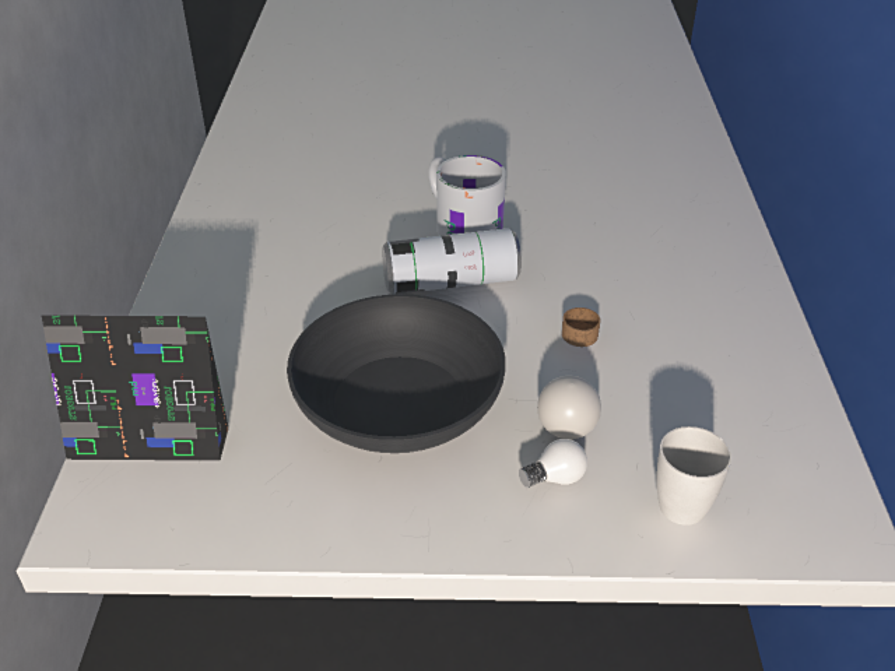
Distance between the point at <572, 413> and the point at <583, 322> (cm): 16.9
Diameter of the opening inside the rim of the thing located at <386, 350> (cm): 17.8
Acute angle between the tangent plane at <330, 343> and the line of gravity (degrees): 36
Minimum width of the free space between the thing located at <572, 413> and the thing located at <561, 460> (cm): 1.0
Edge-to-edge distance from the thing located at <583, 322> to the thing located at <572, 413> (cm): 8.4
